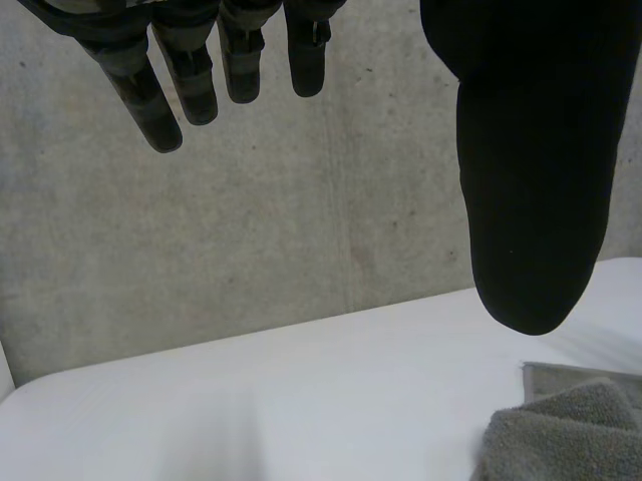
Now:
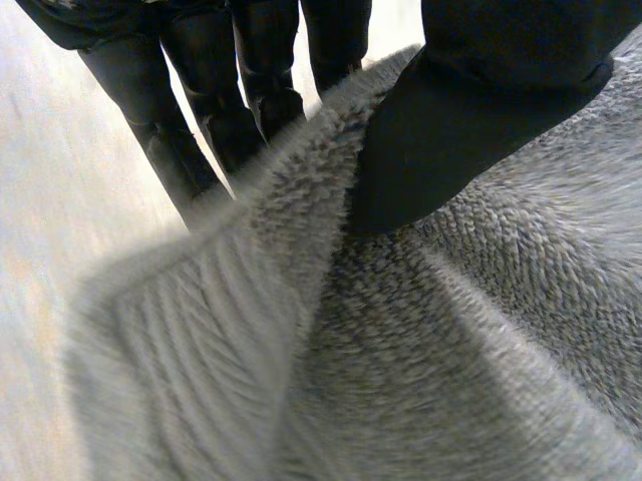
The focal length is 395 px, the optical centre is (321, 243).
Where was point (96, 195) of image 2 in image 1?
out of view
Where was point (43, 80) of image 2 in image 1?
out of view
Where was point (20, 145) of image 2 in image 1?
out of view
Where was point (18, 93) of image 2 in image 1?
out of view
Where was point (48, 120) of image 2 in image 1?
out of view
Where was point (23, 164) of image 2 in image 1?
out of view
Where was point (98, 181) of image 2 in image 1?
out of view
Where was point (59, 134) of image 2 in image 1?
out of view
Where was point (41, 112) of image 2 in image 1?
out of view
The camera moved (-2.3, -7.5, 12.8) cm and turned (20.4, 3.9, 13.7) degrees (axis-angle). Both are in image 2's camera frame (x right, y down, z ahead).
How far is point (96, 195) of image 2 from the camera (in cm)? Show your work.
Same point in image 1: out of view, so can't triangulate
Estimated depth ≈ 57.1 cm
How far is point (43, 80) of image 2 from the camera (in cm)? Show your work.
Same point in image 1: out of view, so can't triangulate
Estimated depth ≈ 58.7 cm
